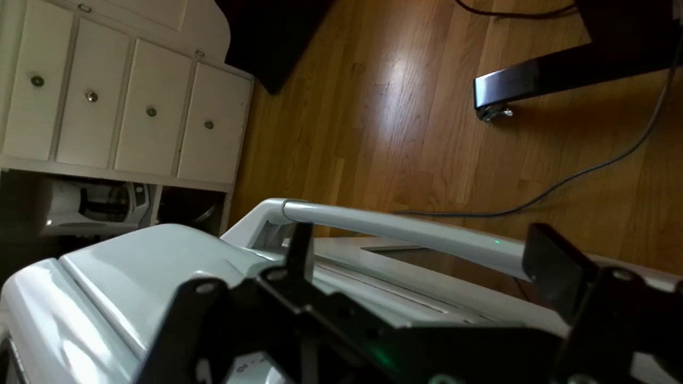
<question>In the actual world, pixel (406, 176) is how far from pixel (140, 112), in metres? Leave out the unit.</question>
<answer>0.996</answer>
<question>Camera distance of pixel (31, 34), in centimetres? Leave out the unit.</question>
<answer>116.2</answer>
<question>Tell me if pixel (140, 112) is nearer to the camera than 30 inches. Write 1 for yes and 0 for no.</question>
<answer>0</answer>
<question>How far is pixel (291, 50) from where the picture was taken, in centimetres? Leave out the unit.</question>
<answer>157.6</answer>
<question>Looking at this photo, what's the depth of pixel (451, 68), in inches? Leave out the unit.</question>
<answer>43.7</answer>
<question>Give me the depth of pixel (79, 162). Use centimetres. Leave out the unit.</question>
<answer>132.3</answer>
